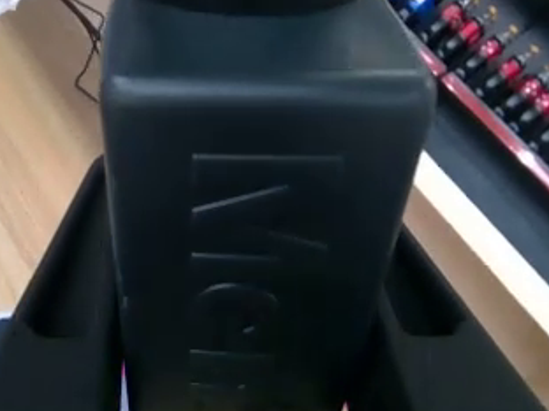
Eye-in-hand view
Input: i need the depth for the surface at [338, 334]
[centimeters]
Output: 7.7 cm.
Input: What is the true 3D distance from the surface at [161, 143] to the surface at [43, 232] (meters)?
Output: 0.274 m.
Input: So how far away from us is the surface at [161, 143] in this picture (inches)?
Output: 2.2 in.
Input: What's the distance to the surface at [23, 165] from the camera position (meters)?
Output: 0.329 m.
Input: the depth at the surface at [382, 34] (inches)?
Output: 2.4 in.
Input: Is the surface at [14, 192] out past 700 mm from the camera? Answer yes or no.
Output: No.
